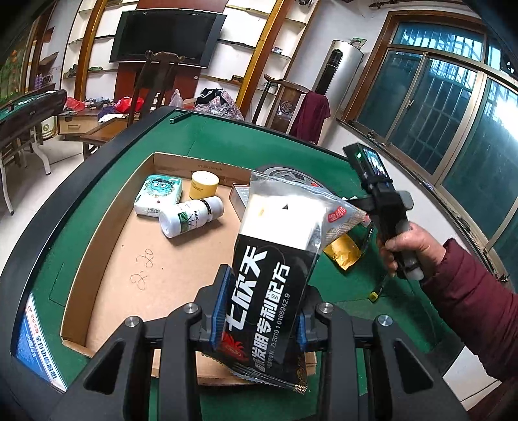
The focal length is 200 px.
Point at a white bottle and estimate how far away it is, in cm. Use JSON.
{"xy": [184, 217], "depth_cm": 20.6}
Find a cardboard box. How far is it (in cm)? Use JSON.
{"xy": [132, 271], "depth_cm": 16.9}
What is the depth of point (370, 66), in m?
1.418
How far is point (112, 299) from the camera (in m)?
0.139
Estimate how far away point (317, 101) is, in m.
1.155
